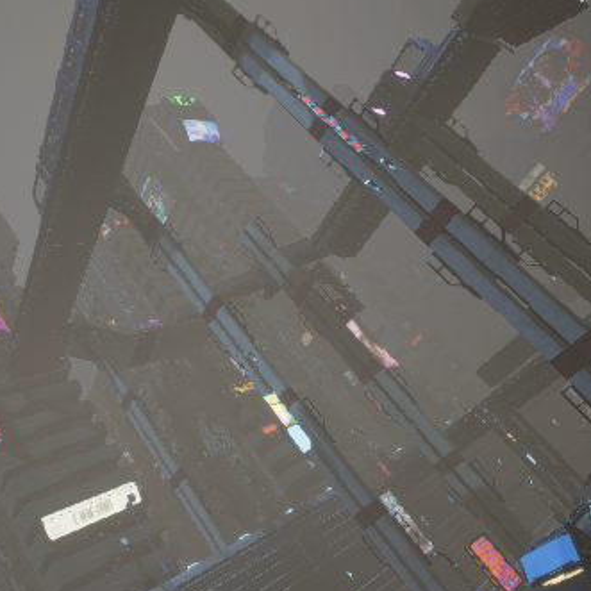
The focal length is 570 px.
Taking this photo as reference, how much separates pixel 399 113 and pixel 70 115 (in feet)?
76.4

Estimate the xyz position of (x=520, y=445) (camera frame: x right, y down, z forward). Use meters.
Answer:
(17.87, 12.56, 49.44)

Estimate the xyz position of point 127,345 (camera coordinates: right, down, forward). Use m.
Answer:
(-18.34, 5.48, 59.87)

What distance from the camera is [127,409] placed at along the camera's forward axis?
51.4 meters

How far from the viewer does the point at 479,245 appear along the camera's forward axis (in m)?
30.0

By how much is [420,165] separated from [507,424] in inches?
850

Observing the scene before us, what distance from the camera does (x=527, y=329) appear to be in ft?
95.2

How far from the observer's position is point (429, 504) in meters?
57.8

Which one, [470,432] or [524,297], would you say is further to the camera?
[470,432]

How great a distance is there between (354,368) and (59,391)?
31.6m

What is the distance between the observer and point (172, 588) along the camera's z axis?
37584mm

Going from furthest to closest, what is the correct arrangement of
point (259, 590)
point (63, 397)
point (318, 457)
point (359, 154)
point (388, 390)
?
point (63, 397) → point (388, 390) → point (259, 590) → point (318, 457) → point (359, 154)

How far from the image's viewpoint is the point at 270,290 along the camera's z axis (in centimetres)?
5420

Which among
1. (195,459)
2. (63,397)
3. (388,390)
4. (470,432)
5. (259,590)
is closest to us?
(259,590)

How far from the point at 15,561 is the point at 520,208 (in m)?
53.5

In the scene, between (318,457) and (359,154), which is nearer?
(359,154)

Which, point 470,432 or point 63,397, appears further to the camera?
point 63,397

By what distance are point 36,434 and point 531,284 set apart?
4663 centimetres

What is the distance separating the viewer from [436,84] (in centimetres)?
4383

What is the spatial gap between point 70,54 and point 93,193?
9.90 m

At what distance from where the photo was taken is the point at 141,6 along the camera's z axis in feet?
123

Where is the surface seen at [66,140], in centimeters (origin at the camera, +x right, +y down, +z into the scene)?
(-1671, -1118, 4097)

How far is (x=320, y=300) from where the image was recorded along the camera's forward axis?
163ft
